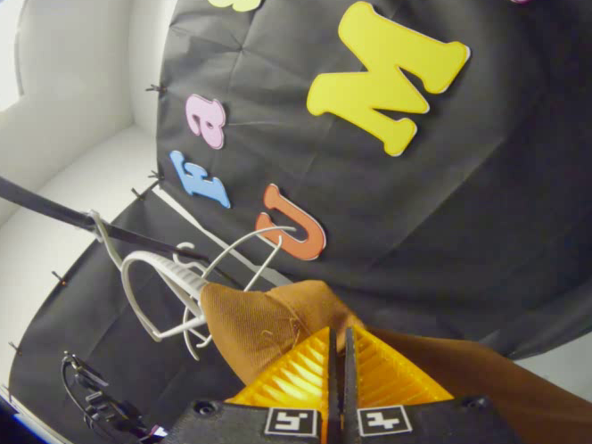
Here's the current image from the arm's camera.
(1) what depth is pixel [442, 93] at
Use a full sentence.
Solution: The distance from the camera to pixel [442, 93] is 464 millimetres.
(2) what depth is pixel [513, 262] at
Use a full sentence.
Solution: The distance from the camera to pixel [513, 262] is 578 millimetres.
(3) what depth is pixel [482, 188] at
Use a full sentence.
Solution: The distance from the camera to pixel [482, 188] is 530 millimetres.
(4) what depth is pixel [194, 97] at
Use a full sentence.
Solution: The distance from the camera to pixel [194, 97] is 921 millimetres.
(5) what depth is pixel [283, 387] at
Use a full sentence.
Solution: The distance from the camera to pixel [283, 387] is 90 millimetres.
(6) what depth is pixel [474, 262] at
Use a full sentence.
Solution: The distance from the camera to pixel [474, 262] is 645 millimetres.
